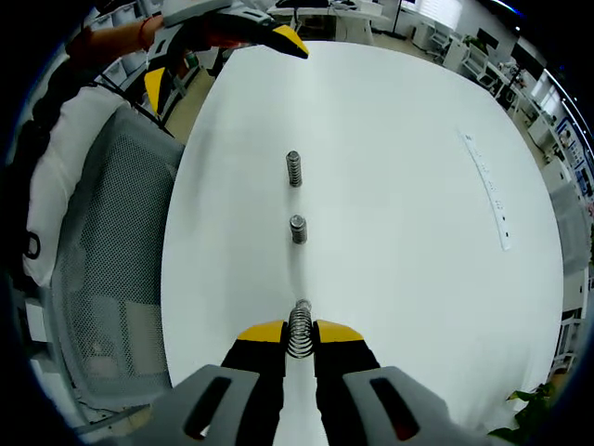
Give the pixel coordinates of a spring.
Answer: x=299, y=331
